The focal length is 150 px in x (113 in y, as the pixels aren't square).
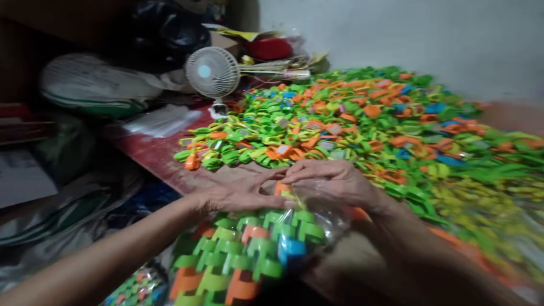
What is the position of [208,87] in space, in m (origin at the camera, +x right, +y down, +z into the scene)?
(-0.245, -0.336, 0.547)

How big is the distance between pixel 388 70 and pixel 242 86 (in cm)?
82.0

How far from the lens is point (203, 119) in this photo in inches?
26.52

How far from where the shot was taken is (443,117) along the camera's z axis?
0.514 metres

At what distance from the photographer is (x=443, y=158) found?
1.590ft

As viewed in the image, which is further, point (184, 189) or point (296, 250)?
point (184, 189)

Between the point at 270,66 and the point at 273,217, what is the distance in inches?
36.63

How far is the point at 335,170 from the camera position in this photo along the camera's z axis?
0.653 ft

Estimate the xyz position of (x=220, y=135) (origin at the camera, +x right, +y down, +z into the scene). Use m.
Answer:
(-0.177, -0.080, 0.497)

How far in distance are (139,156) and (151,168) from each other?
0.095 meters

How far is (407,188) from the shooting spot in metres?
0.406

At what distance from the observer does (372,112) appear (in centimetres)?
50.9

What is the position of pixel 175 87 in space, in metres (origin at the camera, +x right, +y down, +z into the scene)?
(-0.437, -0.393, 0.631)

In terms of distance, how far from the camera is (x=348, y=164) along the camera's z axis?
7.98 inches

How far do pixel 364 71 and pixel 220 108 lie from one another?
0.812 meters

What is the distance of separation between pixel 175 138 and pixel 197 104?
324 millimetres

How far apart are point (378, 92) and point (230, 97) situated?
0.705m

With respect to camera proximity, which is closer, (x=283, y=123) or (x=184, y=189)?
(x=184, y=189)

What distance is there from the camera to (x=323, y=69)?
3.131 ft

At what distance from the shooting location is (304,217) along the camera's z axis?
0.213 meters

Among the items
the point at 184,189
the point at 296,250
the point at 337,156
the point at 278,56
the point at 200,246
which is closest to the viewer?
the point at 296,250

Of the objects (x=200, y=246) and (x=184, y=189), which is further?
(x=184, y=189)

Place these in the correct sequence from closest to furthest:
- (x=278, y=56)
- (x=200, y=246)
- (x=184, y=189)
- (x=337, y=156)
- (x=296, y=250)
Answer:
(x=296, y=250), (x=200, y=246), (x=184, y=189), (x=337, y=156), (x=278, y=56)
